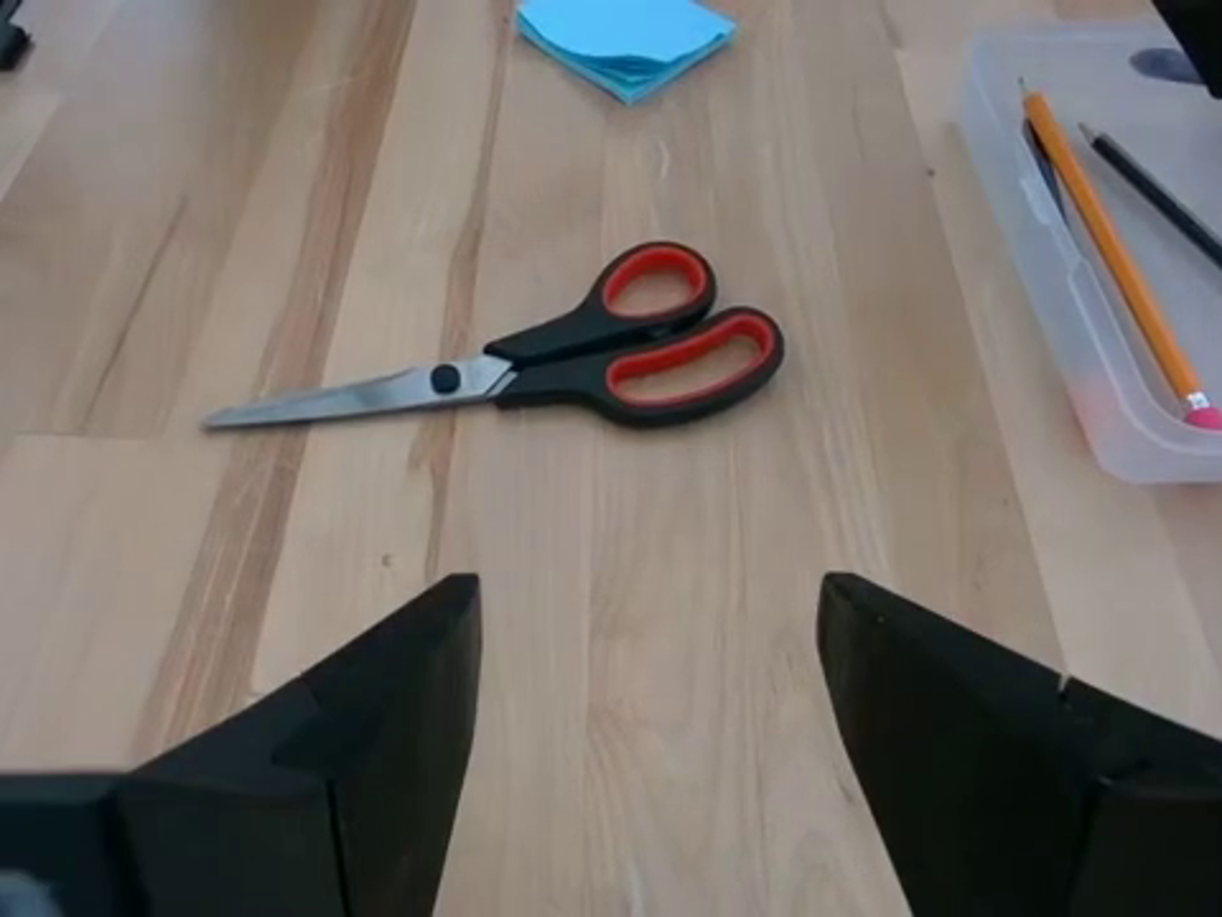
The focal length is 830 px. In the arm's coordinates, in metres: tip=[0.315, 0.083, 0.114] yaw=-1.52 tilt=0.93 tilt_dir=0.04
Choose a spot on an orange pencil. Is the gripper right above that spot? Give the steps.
Orange pencil: at (1185, 373)
Going straight down, the gripper lands at: (599, 795)
Gap right in the image ≈ 0.207 m
Gap up in the image ≈ 0.139 m
Image right, in the arm's axes = (cos(yaw), sin(yaw)) = (cos(-1.52), sin(-1.52)) = (0.051, -0.999)
Image up, in the arm's axes = (-sin(yaw), cos(yaw)) = (0.999, 0.051)
Move = gap right × image right + gap up × image up = 0.207 × (0.051, -0.999) + 0.139 × (0.999, 0.051) = (0.149, -0.200) m
Goal = tip + move = (0.315, 0.083) + (0.149, -0.200) = (0.464, -0.117) m
Distance to move = √(0.149² + (-0.200)²) = 0.249 m
Lined up (within 0.02 m)? 0.249 ≥ 0.02, so no
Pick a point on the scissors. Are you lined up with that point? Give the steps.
Scissors: at (568, 360)
Going straight down, the gripper lands at: (599, 795)
Gap right in the image ≈ -0.009 m
Gap up in the image ≈ 0.140 m
Image right, in the arm's axes = (cos(yaw), sin(yaw)) = (cos(-1.52), sin(-1.52)) = (0.051, -0.999)
Image up, in the arm's axes = (-sin(yaw), cos(yaw)) = (0.999, 0.051)
Move = gap right × image right + gap up × image up = -0.009 × (0.051, -0.999) + 0.140 × (0.999, 0.051) = (0.139, 0.016) m
Goal = tip + move = (0.315, 0.083) + (0.139, 0.016) = (0.454, 0.099) m
Distance to move = √(0.139² + 0.016²) = 0.140 m
Lined up (within 0.02 m)? 0.140 ≥ 0.02, so no
